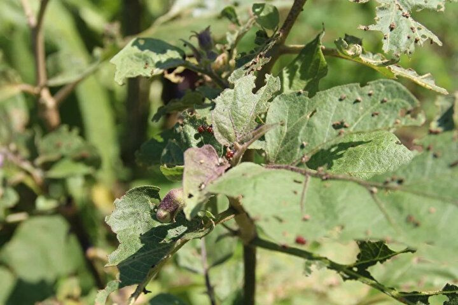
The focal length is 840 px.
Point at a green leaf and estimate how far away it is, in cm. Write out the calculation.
Location: (335, 117)
Endpoints: (265, 135), (414, 96)
Span in pixels = √((414 − 265)² + (135 − 96)²) = 154 px
Actual span ≈ 11.3 cm
Distance = focal length × actual span ÷ span in pixels = 840 × 11.3 ÷ 154 = 61.6 cm
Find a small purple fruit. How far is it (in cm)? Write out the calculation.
Location: (170, 206)
Endpoints: (161, 222), (181, 188)
Span in pixels = √((181 − 161)² + (222 − 188)²) = 39 px
Actual span ≈ 2.8 cm
Distance = focal length × actual span ÷ span in pixels = 840 × 2.8 ÷ 39 = 60.3 cm
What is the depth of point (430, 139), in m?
0.568
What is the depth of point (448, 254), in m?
0.527
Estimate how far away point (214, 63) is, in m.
0.707
